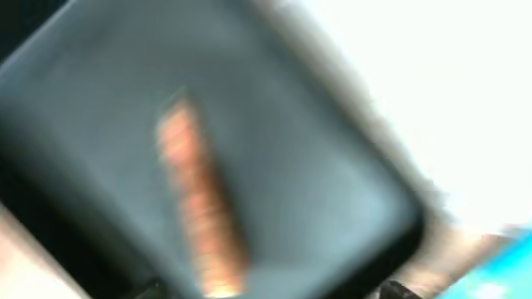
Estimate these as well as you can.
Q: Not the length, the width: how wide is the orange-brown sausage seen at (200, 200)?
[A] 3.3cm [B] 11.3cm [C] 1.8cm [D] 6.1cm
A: [A] 3.3cm
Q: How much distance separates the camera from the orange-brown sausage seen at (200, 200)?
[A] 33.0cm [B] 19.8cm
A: [B] 19.8cm
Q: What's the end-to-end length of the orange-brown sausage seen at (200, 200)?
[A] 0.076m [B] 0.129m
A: [B] 0.129m
